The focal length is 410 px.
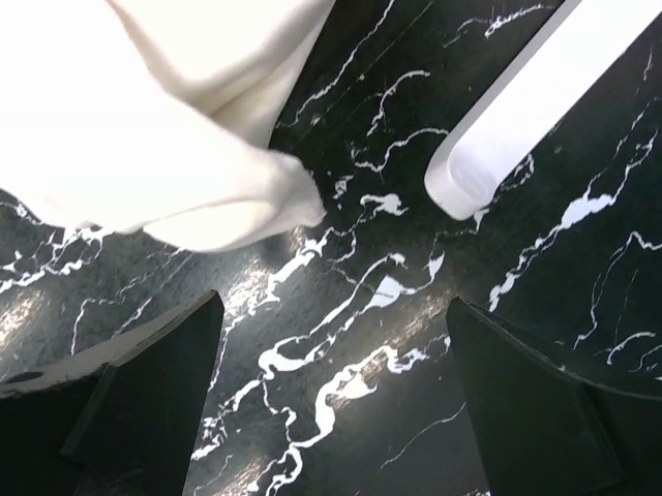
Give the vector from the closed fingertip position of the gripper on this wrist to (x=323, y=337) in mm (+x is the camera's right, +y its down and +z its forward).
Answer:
(-5, 28, 79)

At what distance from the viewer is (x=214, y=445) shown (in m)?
0.25

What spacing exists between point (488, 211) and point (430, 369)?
95 mm

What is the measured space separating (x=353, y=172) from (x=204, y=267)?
0.311 feet

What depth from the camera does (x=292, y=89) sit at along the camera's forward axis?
0.18 metres

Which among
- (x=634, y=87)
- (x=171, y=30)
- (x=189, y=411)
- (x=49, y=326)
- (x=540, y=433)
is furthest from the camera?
(x=49, y=326)

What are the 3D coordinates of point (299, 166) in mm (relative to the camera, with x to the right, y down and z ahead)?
(-13, -32, 151)

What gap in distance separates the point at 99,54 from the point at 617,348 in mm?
285

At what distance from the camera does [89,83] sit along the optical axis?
5.65 inches

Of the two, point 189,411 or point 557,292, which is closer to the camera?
point 189,411

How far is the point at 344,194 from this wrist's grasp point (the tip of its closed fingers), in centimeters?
7.6

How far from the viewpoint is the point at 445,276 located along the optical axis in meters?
0.22

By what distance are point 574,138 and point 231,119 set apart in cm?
16.6

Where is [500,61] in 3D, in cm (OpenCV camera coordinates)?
(7.8, -9.0, 18.9)

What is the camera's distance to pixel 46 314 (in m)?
0.23

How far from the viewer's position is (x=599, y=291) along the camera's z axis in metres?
0.22

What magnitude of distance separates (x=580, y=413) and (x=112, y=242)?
22.2 centimetres

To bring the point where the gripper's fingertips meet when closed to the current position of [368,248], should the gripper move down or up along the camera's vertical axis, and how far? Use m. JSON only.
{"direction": "up", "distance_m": 0.021}

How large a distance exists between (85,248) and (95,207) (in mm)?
68

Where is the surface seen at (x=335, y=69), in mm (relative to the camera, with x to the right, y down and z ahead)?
(0, -87, 192)

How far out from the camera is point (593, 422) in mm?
64

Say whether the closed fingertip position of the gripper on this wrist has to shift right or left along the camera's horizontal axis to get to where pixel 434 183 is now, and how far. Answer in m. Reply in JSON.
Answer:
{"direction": "right", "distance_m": 0.046}

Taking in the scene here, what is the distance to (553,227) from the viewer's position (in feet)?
0.69

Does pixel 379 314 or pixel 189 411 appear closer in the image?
pixel 189 411

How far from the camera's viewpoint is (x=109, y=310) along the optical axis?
227 mm

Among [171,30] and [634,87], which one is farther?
[634,87]

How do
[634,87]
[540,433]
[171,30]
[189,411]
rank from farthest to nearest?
[634,87]
[171,30]
[189,411]
[540,433]
